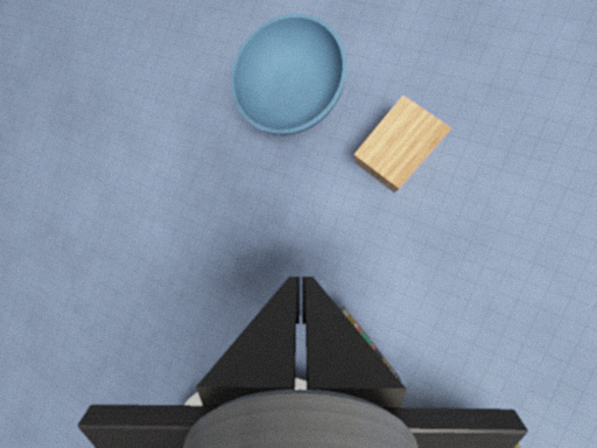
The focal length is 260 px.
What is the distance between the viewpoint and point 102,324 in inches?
10.30

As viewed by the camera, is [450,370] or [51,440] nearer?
[450,370]

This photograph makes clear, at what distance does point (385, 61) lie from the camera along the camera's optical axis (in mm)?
204

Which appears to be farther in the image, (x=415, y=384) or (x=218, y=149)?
(x=218, y=149)

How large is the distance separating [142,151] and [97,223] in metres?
0.090

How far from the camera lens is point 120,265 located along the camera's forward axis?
25.8cm

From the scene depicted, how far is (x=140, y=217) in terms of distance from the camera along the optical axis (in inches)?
9.99

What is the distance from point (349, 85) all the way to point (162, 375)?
309mm

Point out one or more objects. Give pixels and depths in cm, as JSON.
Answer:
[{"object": "bowl", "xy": [289, 74], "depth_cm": 21.7}, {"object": "block", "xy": [400, 144], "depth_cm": 17.6}]

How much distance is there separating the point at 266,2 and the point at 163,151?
0.533 ft

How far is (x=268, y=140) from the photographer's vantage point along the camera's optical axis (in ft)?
0.737

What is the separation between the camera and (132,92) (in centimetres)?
25.9

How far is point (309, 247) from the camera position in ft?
0.703

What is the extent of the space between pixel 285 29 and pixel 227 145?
0.102m

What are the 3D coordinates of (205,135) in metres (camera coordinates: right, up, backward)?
(-0.086, 0.082, -0.239)

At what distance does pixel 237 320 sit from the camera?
228 millimetres

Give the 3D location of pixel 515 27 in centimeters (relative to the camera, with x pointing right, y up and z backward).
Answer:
(15.5, 14.0, -18.4)

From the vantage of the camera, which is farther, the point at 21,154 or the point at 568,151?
the point at 21,154
